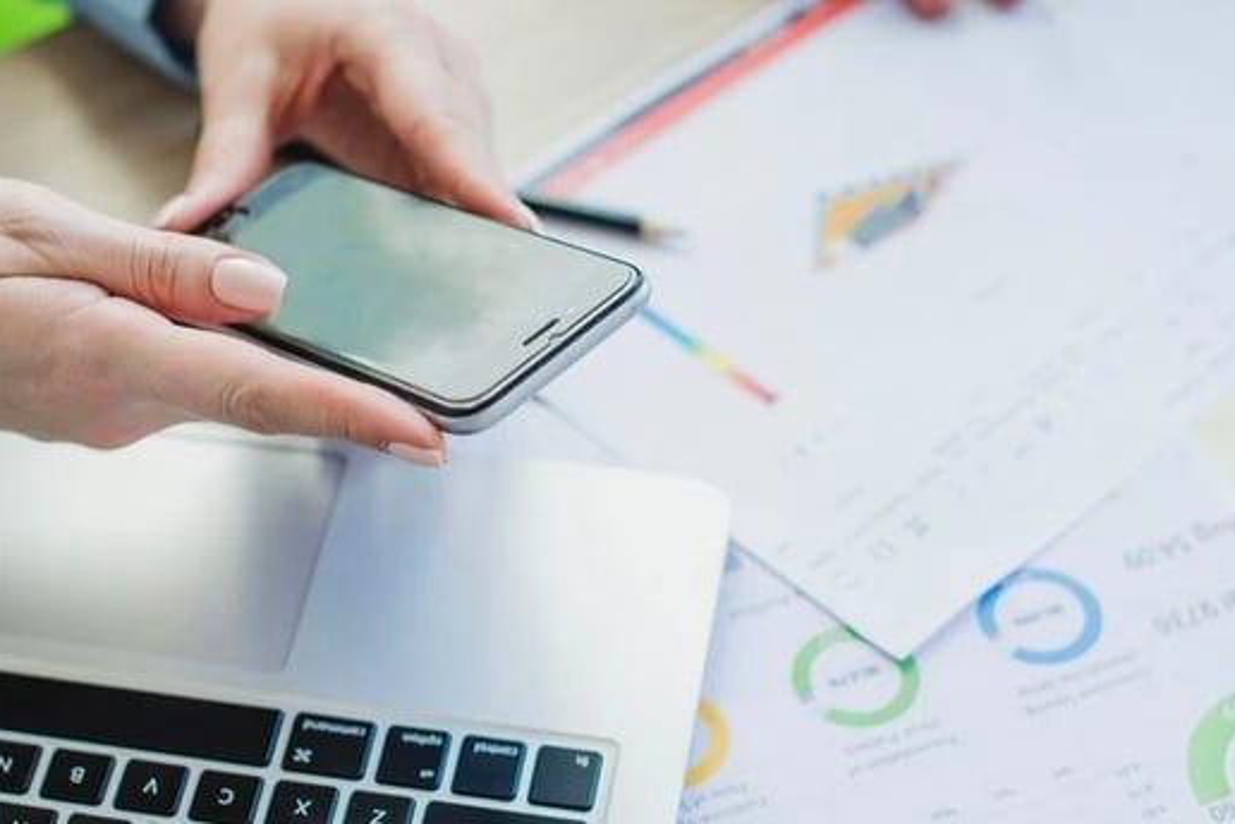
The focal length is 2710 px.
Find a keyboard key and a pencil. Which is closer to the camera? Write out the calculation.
Keyboard key: pixel (104, 717), depth: about 71.5 cm
Pencil: pixel (599, 216), depth: about 82.9 cm
Comparison: 71.5 < 82.9
Closer to the camera: keyboard key
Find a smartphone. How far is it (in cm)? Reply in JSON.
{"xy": [424, 293], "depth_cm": 73.1}
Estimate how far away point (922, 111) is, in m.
0.857
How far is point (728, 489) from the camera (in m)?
0.774
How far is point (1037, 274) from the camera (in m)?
0.813
